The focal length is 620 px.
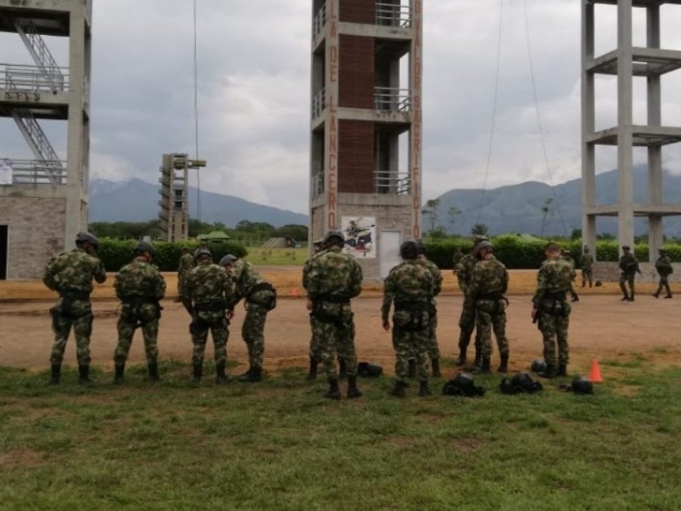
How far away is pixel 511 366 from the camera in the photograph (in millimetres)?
9990

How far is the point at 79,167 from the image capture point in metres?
25.3

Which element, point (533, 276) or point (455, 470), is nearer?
point (455, 470)

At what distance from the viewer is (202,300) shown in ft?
28.2

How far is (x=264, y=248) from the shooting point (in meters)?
79.2

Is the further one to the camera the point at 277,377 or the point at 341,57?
the point at 341,57

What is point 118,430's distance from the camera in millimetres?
6055

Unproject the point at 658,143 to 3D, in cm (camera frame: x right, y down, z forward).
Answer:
(1780, -628, 3552)

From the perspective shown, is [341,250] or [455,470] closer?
[455,470]

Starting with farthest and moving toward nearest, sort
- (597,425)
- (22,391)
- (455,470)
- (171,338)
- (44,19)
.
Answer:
(44,19)
(171,338)
(22,391)
(597,425)
(455,470)

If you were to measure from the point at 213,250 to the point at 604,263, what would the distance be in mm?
22568

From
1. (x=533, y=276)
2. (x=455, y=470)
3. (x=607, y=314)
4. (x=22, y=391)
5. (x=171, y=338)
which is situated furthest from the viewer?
(x=533, y=276)

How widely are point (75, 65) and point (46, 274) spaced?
19.9 m

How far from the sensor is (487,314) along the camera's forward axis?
9.25m

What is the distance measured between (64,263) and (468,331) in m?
6.06

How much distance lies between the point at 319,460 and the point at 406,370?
112 inches

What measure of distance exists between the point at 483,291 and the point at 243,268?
3.62 metres

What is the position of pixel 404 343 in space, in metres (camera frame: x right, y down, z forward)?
(0.81, 1.12, 7.89)

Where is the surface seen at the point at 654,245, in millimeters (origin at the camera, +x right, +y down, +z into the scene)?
(17730, -588, 35791)

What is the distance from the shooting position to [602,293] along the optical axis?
2684 cm

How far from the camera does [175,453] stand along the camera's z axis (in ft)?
17.5

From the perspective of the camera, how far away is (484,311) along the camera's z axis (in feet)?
30.3

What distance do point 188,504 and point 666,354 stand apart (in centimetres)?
973
